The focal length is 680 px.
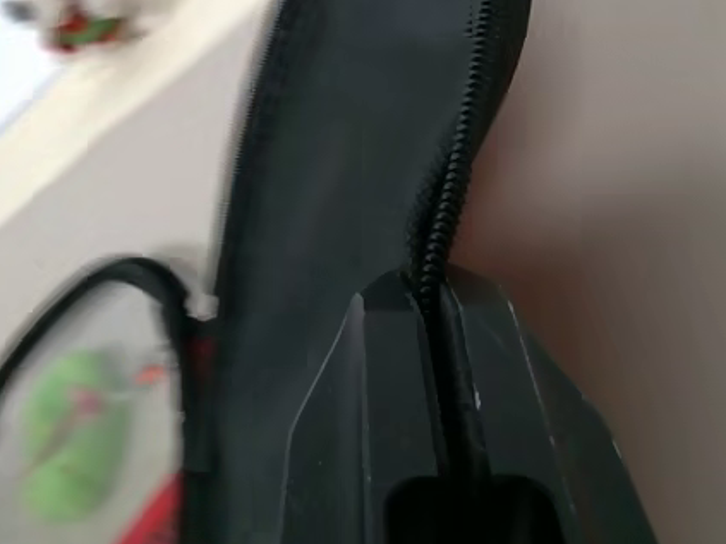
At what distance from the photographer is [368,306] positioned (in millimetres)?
80

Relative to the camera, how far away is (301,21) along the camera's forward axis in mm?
206

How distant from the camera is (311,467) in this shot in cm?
6.6

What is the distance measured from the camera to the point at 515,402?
68 mm

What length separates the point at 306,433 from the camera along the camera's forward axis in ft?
0.226

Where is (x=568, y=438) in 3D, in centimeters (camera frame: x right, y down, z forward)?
(2.0, 1.6, 6.6)

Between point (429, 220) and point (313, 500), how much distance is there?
3.9 cm

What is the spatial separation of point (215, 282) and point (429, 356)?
0.161 meters

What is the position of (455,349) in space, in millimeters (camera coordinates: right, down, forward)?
(10, 8, 74)

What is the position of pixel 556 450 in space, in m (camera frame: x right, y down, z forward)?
(0.018, 0.017, 0.065)

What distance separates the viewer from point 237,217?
8.67 inches

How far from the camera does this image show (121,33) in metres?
0.532

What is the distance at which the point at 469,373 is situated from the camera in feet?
0.233

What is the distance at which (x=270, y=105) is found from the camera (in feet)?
0.710
